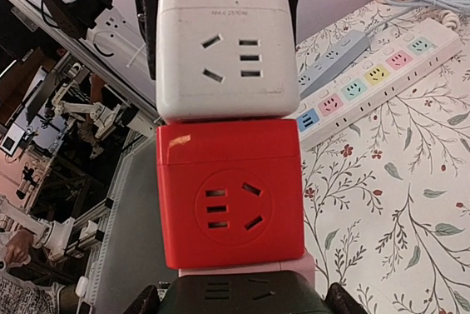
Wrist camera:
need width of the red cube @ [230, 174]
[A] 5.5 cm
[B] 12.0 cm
A

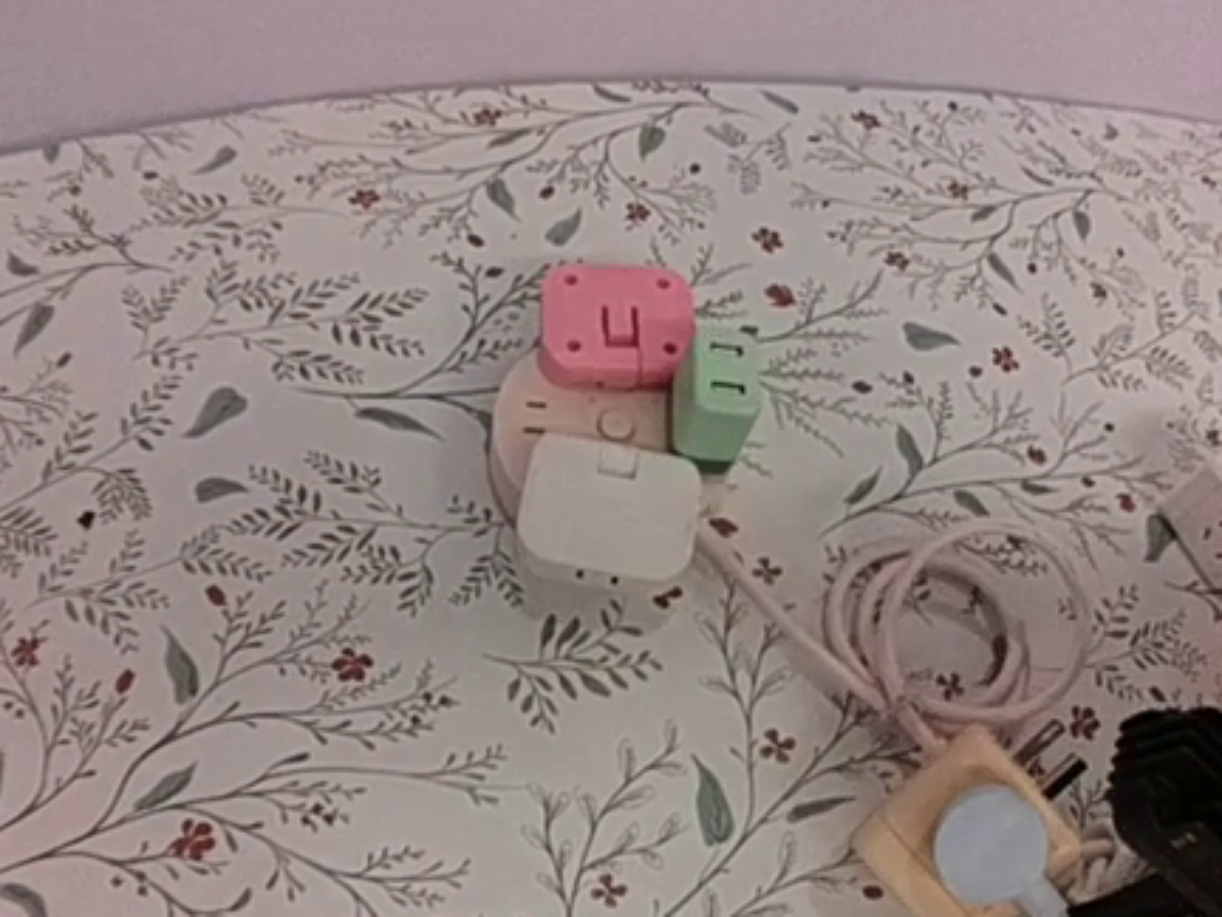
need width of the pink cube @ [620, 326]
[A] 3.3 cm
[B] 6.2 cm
B

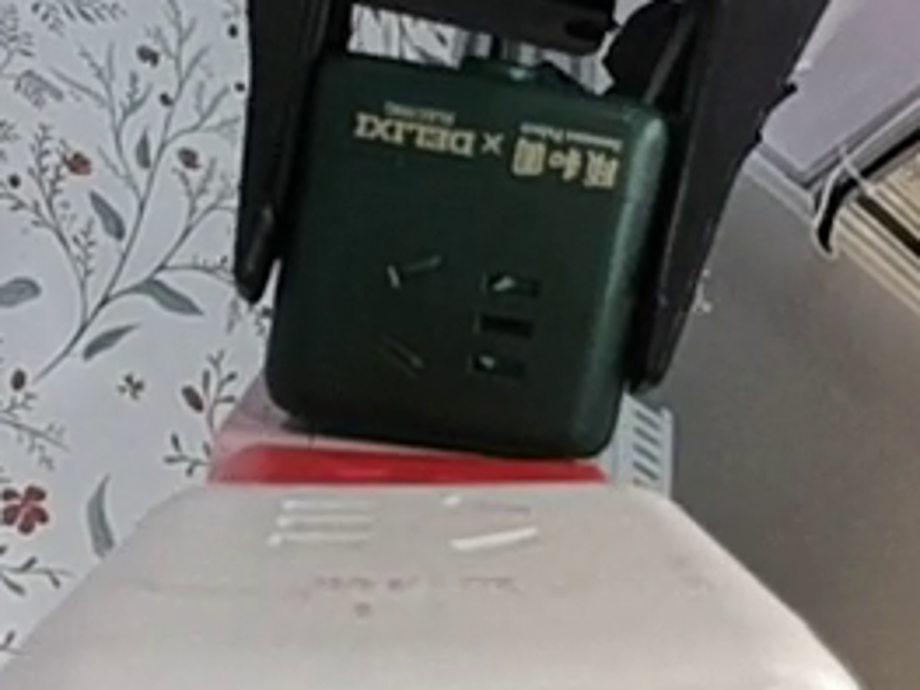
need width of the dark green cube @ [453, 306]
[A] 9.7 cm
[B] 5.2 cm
B

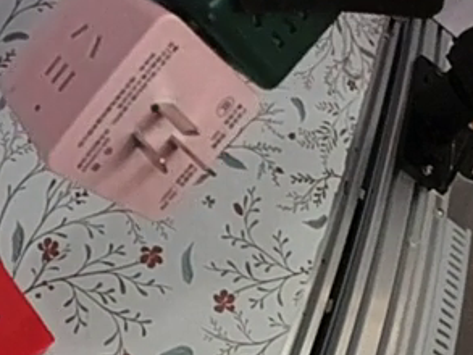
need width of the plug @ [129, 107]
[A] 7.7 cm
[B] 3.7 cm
A

